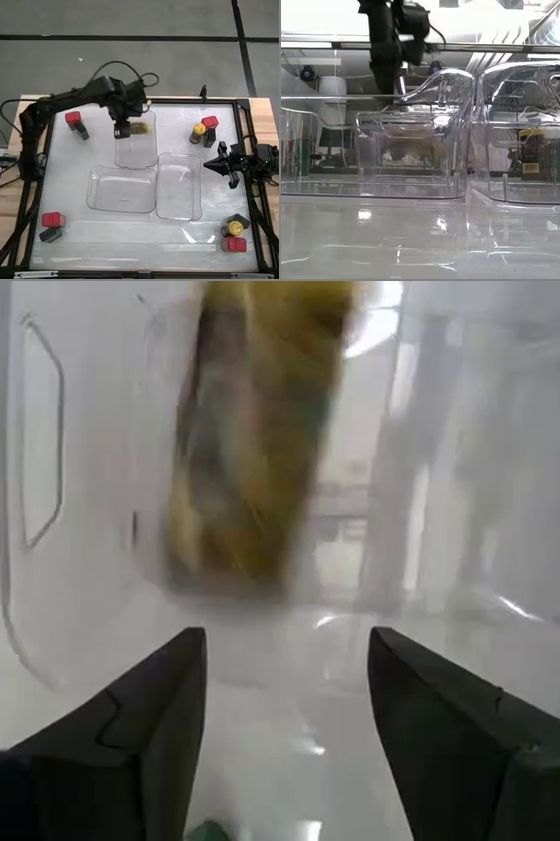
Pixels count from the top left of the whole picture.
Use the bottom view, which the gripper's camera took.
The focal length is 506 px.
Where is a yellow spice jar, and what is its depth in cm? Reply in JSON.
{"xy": [251, 437], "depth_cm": 24.6}
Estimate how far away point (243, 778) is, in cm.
28.8
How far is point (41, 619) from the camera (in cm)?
27.4
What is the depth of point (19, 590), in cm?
27.2
